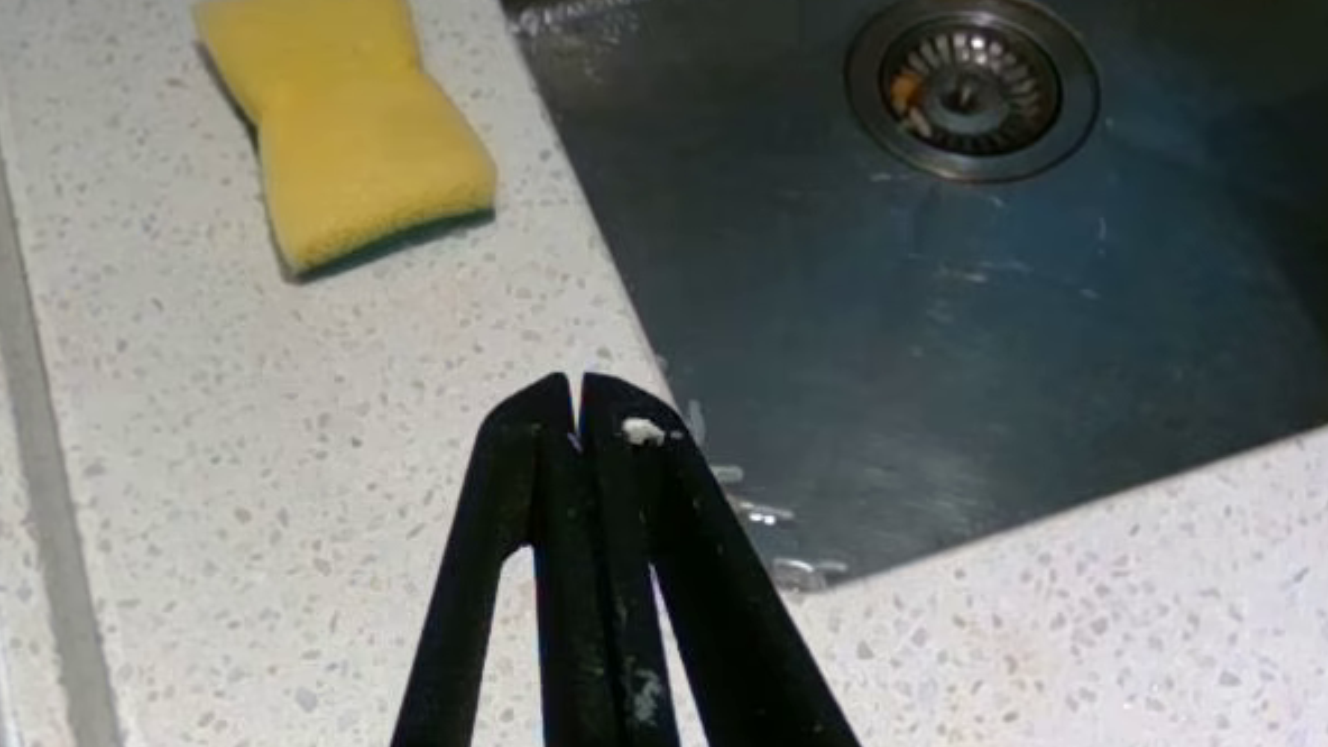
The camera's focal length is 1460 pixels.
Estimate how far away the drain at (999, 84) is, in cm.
68.8
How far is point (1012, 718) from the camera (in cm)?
33.1
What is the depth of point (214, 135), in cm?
43.3
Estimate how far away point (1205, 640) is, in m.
0.336
